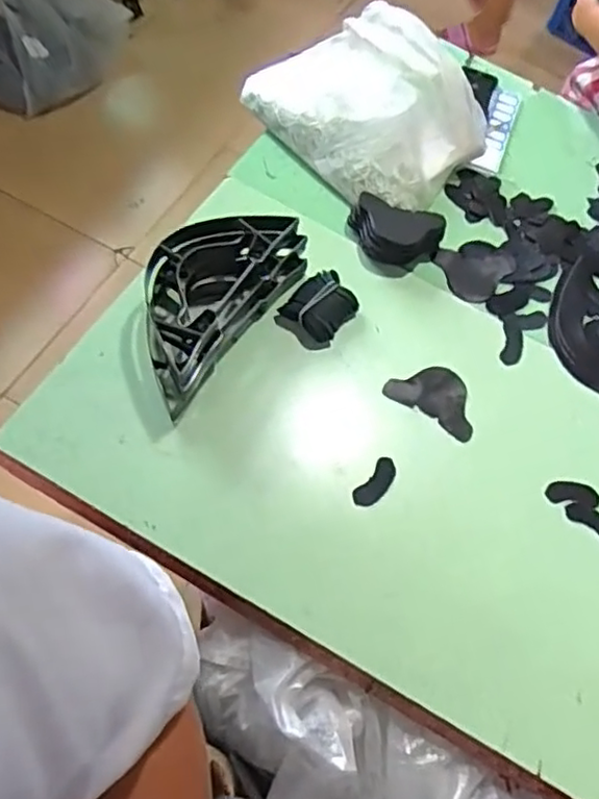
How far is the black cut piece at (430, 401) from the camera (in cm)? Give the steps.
Endpoints: (385, 383), (472, 435)
Physical span ~ 13.6 cm
Span in the image = sqrt((472 - 385)**2 + (435 - 383)**2) = 101 px
Focal length ~ 670 px
Distance = focal length * physical span / span in the image = 670 * 13.6 / 101 = 90.2 cm
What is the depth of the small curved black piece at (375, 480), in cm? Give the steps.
Endpoints: (392, 460), (355, 506)
Physical span ~ 7.3 cm
Span in the image = sqrt((392 - 355)**2 + (506 - 460)**2) = 59 px
Distance = focal length * physical span / span in the image = 670 * 7.3 / 59 = 82.9 cm
